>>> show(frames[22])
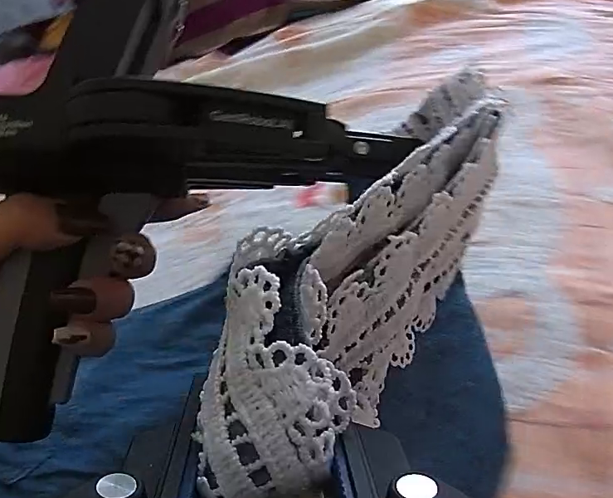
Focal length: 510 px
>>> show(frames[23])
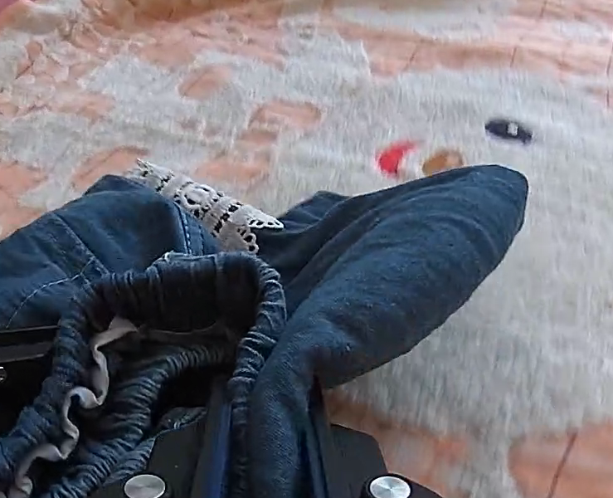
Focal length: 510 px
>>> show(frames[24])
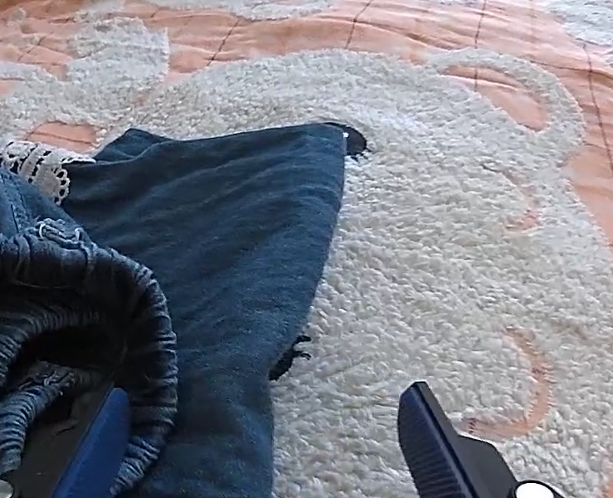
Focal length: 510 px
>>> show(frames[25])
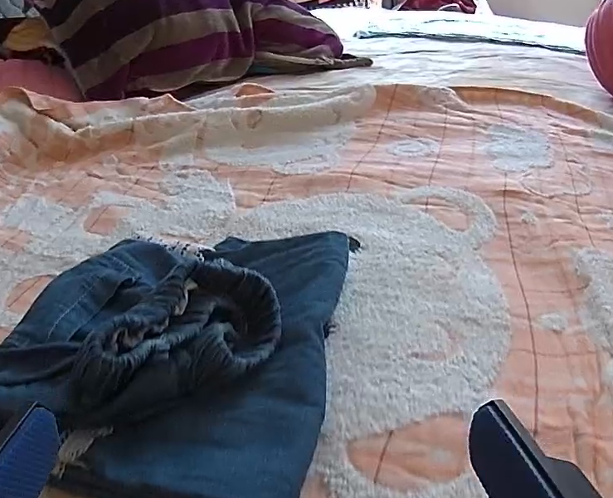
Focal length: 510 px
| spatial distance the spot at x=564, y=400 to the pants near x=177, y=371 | 22 cm |
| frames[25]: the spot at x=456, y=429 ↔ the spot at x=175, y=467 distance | 15 cm |
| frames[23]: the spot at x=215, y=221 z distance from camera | 19 cm |
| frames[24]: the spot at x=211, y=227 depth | 16 cm |
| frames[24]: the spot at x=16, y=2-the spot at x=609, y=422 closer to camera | The spot at x=609, y=422 |
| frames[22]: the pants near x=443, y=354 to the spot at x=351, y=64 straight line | 48 cm |
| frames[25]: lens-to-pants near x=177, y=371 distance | 25 cm |
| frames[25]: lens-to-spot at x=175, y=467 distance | 22 cm |
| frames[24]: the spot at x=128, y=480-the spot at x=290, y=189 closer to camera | The spot at x=128, y=480 |
